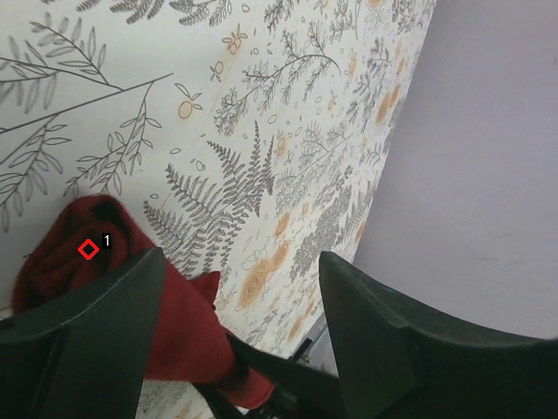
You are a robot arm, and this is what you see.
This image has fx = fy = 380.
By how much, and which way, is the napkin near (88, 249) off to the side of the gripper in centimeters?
left 5.7 cm
